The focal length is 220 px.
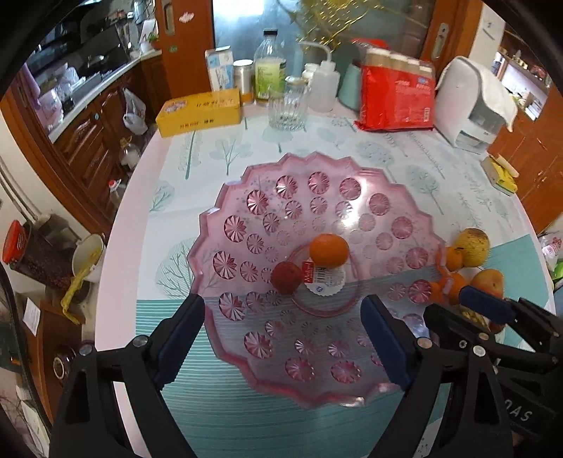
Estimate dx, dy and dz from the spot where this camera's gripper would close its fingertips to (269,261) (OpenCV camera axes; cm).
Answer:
(-1.3, -0.9, 12.0)

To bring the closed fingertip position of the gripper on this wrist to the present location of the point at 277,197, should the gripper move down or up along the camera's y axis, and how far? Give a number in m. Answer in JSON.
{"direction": "up", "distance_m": 0.086}

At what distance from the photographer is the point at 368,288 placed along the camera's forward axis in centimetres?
24.7

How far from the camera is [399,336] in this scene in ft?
0.24

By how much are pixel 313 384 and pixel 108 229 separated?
130.5 cm

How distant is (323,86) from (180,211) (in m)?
0.41

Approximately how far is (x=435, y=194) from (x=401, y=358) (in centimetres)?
40.8

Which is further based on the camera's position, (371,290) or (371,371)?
(371,290)

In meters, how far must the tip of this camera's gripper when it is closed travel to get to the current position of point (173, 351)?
0.07

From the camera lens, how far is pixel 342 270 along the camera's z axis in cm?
25.6

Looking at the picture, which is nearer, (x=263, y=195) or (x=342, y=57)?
(x=263, y=195)

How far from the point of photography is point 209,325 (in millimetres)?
161

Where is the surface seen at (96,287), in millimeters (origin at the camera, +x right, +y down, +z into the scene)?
(-1009, 267, 852)

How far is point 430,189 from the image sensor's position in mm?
350

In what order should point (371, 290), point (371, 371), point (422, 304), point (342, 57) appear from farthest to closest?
point (342, 57) → point (371, 290) → point (422, 304) → point (371, 371)

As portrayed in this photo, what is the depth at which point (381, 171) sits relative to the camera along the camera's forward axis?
0.828 ft

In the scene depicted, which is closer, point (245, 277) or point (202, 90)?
point (245, 277)

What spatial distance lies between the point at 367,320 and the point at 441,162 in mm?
527

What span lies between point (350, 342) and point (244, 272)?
13.4 cm

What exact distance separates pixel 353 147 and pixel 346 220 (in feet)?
0.66

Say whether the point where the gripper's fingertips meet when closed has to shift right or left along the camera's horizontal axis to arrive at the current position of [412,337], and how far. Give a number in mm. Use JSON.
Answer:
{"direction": "right", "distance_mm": 55}

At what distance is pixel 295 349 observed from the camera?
0.612 feet

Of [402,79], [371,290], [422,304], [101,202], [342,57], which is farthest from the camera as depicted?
[101,202]

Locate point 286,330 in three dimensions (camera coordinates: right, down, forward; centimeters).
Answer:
(0.7, 9.2, 20.4)

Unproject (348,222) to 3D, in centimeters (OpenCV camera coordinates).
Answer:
(9.0, -2.2, 27.7)

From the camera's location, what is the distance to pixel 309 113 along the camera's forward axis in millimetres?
447

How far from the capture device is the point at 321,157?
261mm
